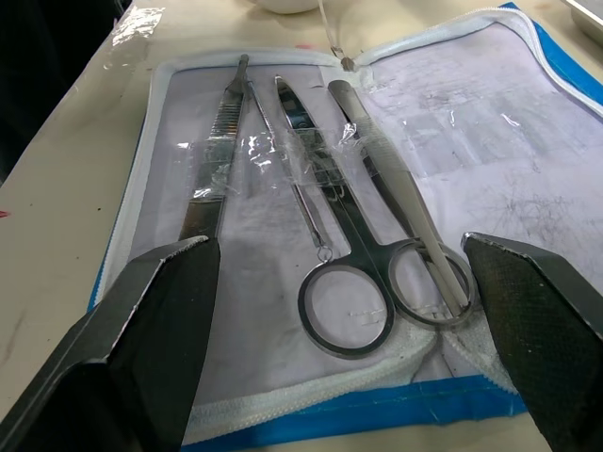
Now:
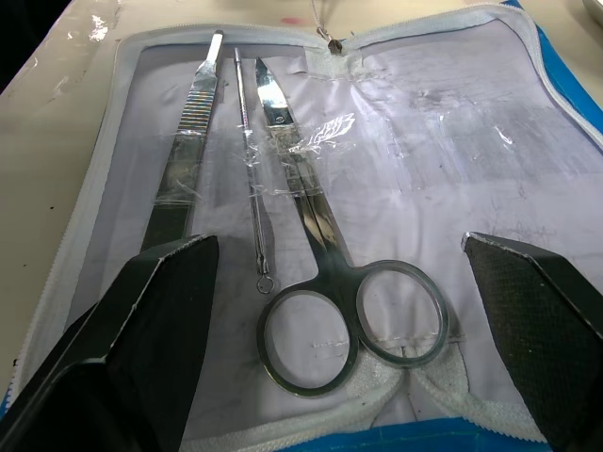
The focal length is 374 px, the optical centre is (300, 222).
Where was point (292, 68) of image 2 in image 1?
[310, 83]
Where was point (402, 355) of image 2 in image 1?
[434, 319]
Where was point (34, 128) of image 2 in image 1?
[79, 144]
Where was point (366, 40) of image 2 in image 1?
[374, 55]
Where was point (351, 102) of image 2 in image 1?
[366, 109]
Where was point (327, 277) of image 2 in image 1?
[359, 254]
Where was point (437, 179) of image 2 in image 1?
[453, 165]
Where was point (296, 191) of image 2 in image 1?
[323, 182]
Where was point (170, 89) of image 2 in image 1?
[199, 104]
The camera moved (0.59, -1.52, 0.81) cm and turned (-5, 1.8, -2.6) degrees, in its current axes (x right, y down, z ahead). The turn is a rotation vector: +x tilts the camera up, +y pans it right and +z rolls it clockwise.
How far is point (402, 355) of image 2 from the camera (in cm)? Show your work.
Same point in image 1: (434, 319)
Lens distortion: small
Corrected for the turn = (434, 319) rotated by (5, -1.8, 2.6) degrees = (415, 290)
Disparity in y = 290 − 355 = -65 px
Pixels from centre = 290 − 222 = 68 px
Depth = (focal length × move down − pixels from centre × move ahead) / disparity = (374 × (-1.52) − 68 × 0.81) / (-65) = (-568.48 − 55.08) / (-65) = -623.56 / (-65) = 9.6 cm
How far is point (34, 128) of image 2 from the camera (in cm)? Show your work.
Same point in image 1: (79, 144)
Lens distortion: small
Corrected for the turn = (79, 144) rotated by (5, -1.8, 2.6) degrees = (62, 97)
Disparity in y = 97 − 128 = -31 px
Pixels from centre = 97 − 222 = -125 px
Depth = (focal length × move down − pixels from centre × move ahead) / disparity = (374 × (-1.52) − (-125) × 0.81) / (-31) = (-568.48 − (-101.25)) / (-31) = -467.23 / (-31) = 15.1 cm
